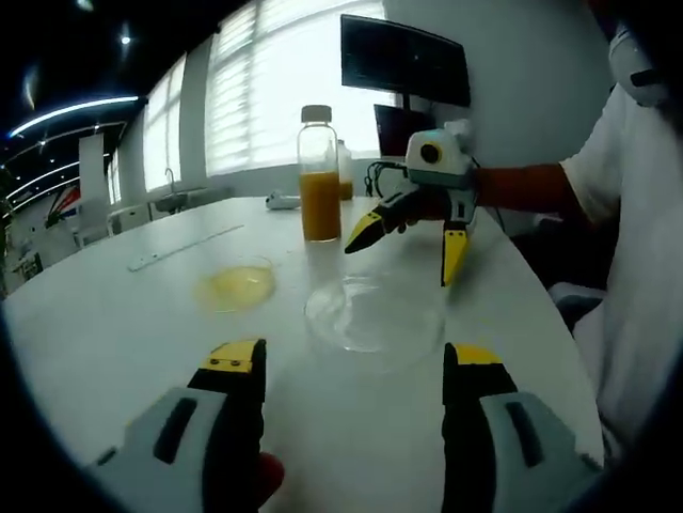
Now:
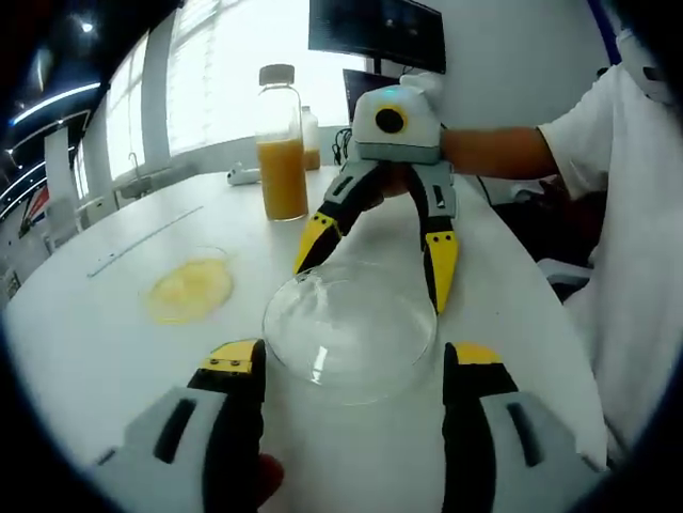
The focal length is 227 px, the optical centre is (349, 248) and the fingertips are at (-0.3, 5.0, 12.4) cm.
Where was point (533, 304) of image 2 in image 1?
[532, 311]
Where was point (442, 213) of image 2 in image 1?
[460, 219]
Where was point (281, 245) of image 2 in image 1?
[317, 260]
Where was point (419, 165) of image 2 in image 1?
[452, 188]
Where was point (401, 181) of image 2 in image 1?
[434, 204]
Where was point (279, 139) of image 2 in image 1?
[317, 171]
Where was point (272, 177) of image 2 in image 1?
[311, 203]
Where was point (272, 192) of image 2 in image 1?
[310, 216]
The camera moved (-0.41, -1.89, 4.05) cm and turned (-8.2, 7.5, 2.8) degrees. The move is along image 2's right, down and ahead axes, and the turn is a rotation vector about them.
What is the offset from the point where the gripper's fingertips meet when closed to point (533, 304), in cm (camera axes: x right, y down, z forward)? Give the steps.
Same point in image 1: (532, 311)
Lens distortion: significant, but it mostly cancels in the depth
With the camera's turn undone = (532, 311) rotated by (8.2, -7.5, -2.8) degrees = (486, 266)
Disparity in x = 486 - 533 = -47 px
Pixels from centre = 486 - 349 = 137 px
Depth = (focal length × move right - pixels from centre × move ahead) / disparity = (227 × (-0.41) - 137 × 4.05) / (-47) = (-93.07 - 554.85) / (-47) = -647.92 / (-47) = 13.8 cm
Right of the camera ≈ 15.3 cm
Down from the camera ≈ 4.7 cm
From the fingertips = (right, down, depth) - fingertips = (15.3, 4.7, 13.8) - (-0.3, 5.0, 12.4) = (15.6, -0.3, 1.4) cm
Between the fingers? no
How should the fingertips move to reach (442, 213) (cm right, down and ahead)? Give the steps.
Same point in image 1: (460, 219)
Lens distortion: too large to triangulate
Estimated depth ≈ 16.6 cm
Right of the camera ≈ 7.3 cm
Down from the camera ≈ -2.7 cm
From the fingertips = (right, down, depth) - fingertips = (7.3, -2.7, 16.6) - (-0.3, 5.0, 12.4) = (7.6, -7.7, 4.2) cm
Between the fingers? no
